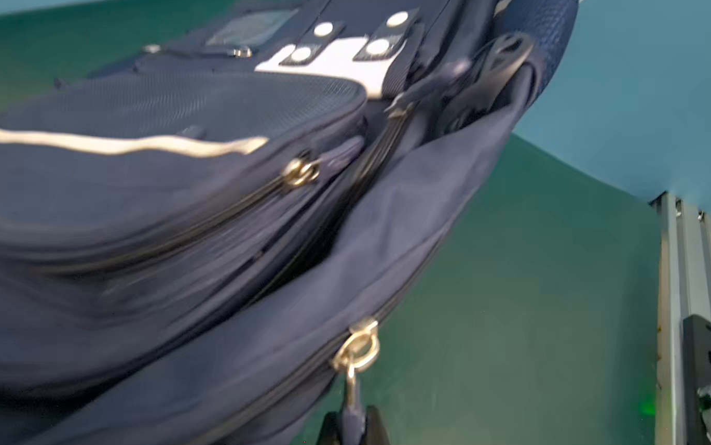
Question: Need depth of the spot at 646,144 from the camera.
A. 124.8 cm
B. 24.3 cm
C. 72.3 cm
D. 41.9 cm
Answer: D

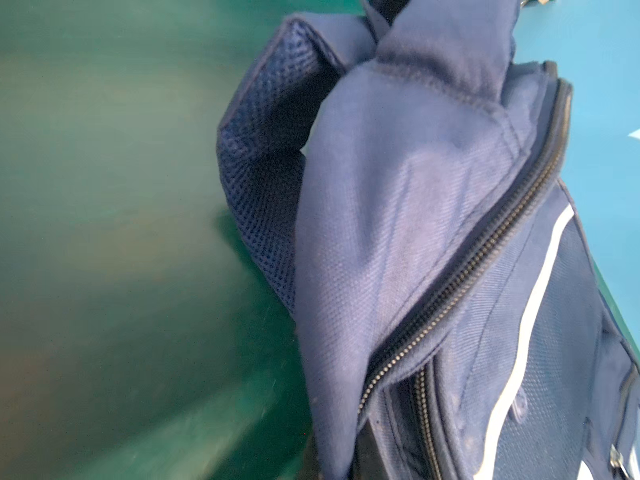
Question: Need depth of the main zipper at 479,249 from the camera.
A. 3.7 cm
B. 5.2 cm
C. 7.5 cm
Answer: C

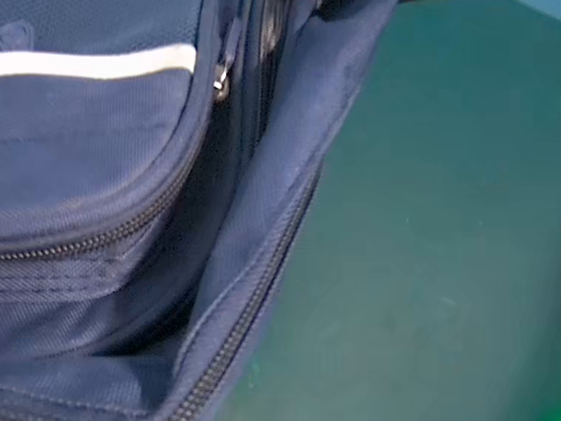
Question: Need depth of the spot at 548,347 from the camera.
A. 77.7 cm
B. 27.8 cm
C. 46.4 cm
Answer: B

